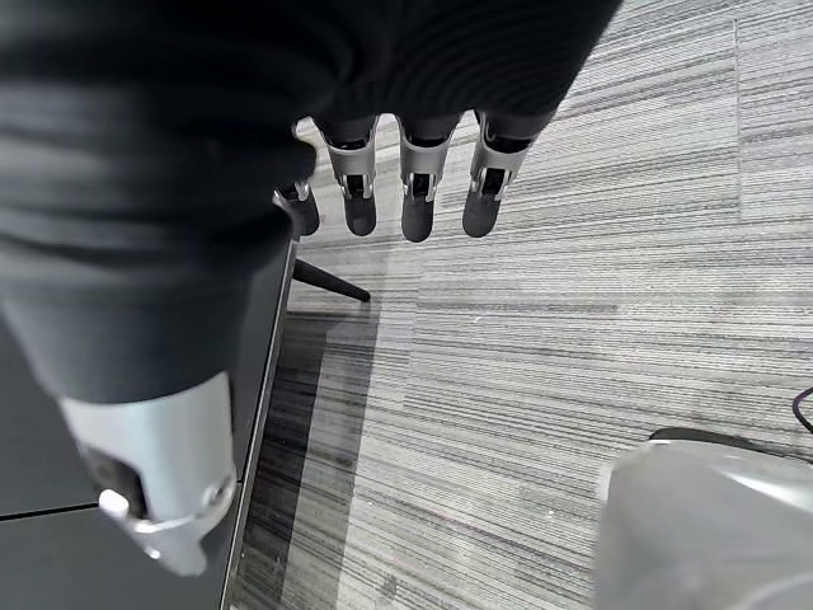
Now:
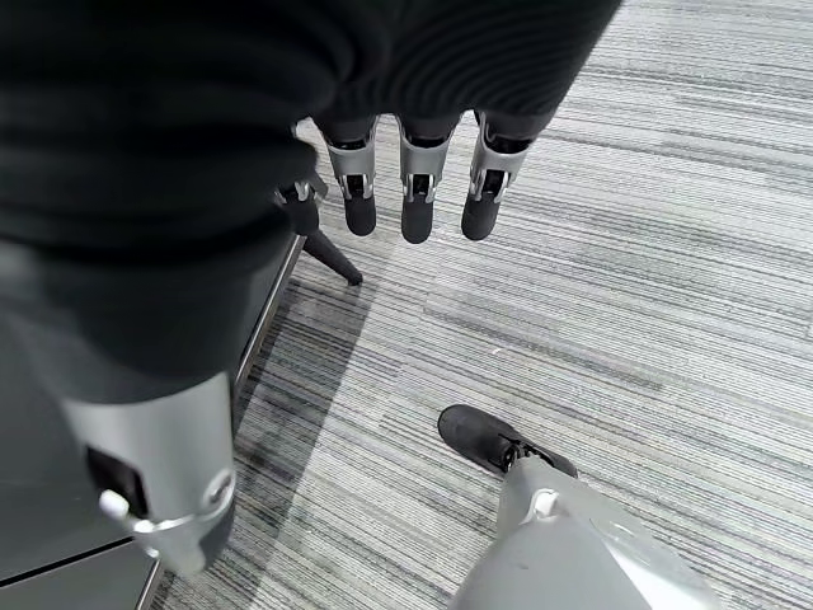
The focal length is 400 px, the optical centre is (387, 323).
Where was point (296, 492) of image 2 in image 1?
[356, 474]
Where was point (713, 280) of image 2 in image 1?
[639, 202]
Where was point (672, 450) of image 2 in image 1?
[640, 359]
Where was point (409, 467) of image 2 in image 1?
[431, 432]
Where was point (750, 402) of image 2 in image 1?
[700, 296]
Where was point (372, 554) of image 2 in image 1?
[419, 511]
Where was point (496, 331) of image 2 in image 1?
[473, 303]
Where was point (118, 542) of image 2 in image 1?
hidden
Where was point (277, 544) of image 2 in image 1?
[349, 518]
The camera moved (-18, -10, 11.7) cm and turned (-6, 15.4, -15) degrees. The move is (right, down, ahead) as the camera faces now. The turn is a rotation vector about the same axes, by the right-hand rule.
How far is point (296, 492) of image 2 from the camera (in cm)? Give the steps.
Same point in image 1: (356, 474)
Lens distortion: small
With the camera's turn undone = (356, 474) rotated by (6, -15.4, 15) degrees = (212, 409)
Disparity in x = 212 − 296 = -84 px
Pixels from centre = 212 − 387 = -175 px
Depth = (focal length × move right − pixels from centre × move ahead) ÷ disparity = (400 × (-18) − (-175) × 11.7) ÷ (-84) = (-7200 − (-2047.5)) ÷ (-84) = -5152.5 ÷ (-84) = 61.3 cm
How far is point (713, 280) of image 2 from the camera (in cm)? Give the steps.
Same point in image 1: (639, 202)
Lens distortion: small
With the camera's turn undone = (639, 202) rotated by (6, -15.4, 15) degrees = (538, 224)
Disparity in x = 538 − 713 = -175 px
Pixels from centre = 538 − 387 = 151 px
Depth = (focal length × move right − pixels from centre × move ahead) ÷ disparity = (400 × (-18) − 151 × 11.7) ÷ (-175) = (-7200 − 1766.7) ÷ (-175) = -8966.7 ÷ (-175) = 51.2 cm
